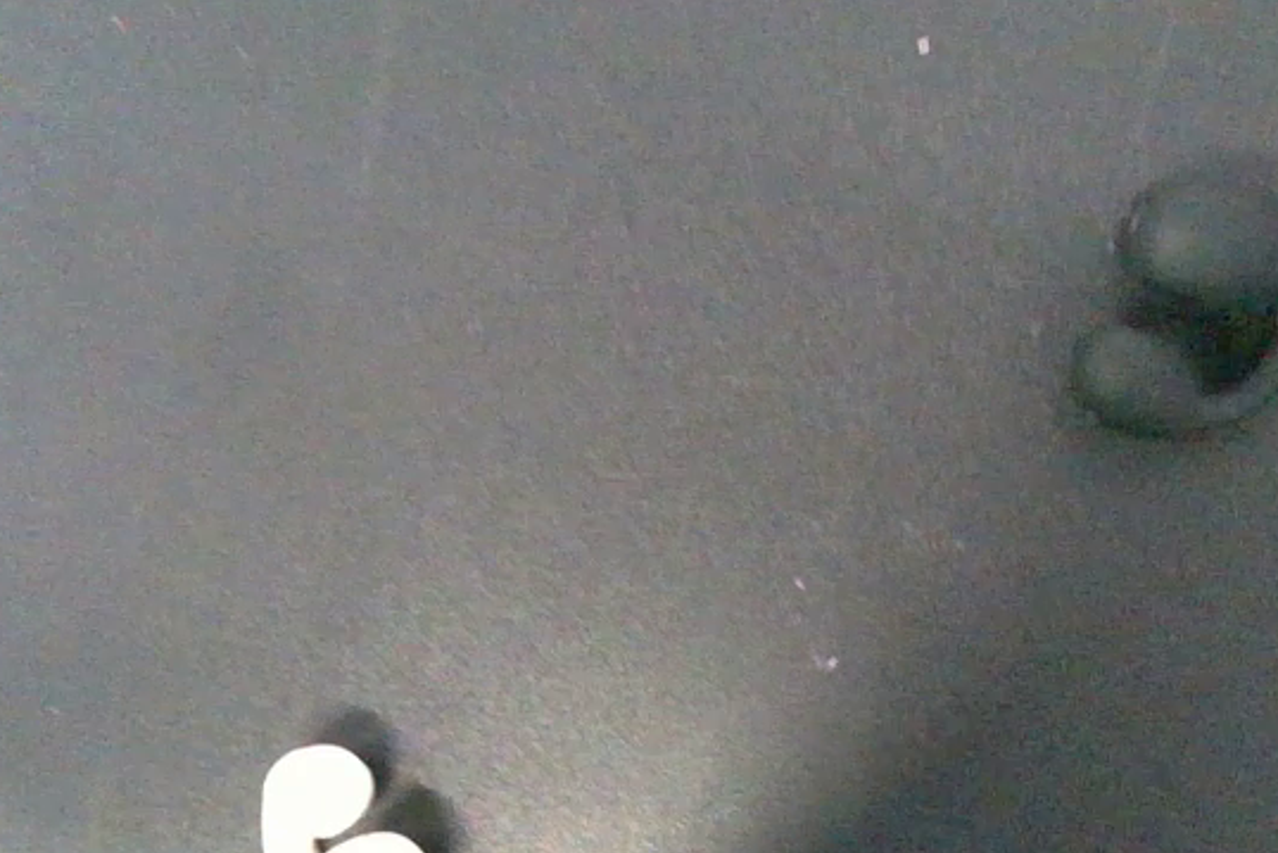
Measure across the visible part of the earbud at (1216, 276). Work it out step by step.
Physical size: about 2.5 cm
Edge pixels: (1160, 436), (1250, 183)
Size in pixels = sqrt((1250 - 1160)^2 + (436 - 183)^2) = 269 px
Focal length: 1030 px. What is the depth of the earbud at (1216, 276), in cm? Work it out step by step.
Distance = focal length * physical size / size in pixels = 1030 * 2.5 / 269 = 9.6 cm
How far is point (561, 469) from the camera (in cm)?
13.4
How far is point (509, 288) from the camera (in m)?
0.136
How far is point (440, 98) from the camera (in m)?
0.138
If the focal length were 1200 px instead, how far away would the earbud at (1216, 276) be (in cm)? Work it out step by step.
Distance = focal length * physical size / size in pixels = 1200 * 2.5 / 269 = 11.2 cm
